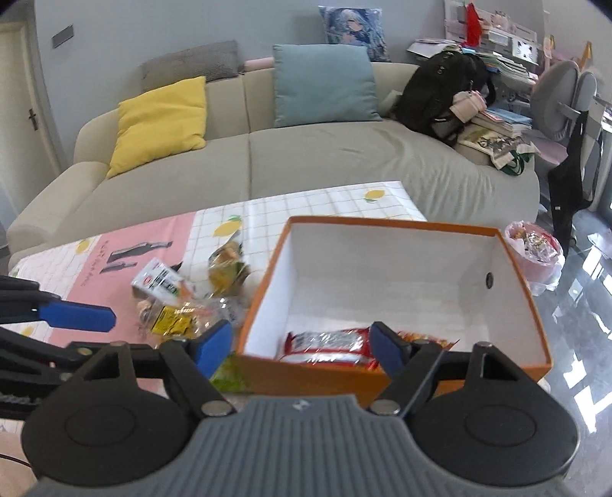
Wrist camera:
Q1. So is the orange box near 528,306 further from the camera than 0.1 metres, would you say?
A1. yep

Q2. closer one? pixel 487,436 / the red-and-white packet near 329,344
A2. pixel 487,436

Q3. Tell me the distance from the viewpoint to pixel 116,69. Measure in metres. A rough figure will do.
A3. about 1.05 metres

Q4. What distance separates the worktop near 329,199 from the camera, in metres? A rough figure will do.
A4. about 0.64 metres

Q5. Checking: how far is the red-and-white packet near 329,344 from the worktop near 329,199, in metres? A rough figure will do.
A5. about 0.39 metres

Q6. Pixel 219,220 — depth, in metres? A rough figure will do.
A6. about 0.62 metres

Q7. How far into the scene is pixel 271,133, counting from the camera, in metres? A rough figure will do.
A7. about 1.06 metres

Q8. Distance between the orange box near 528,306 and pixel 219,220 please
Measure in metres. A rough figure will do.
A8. about 0.59 metres

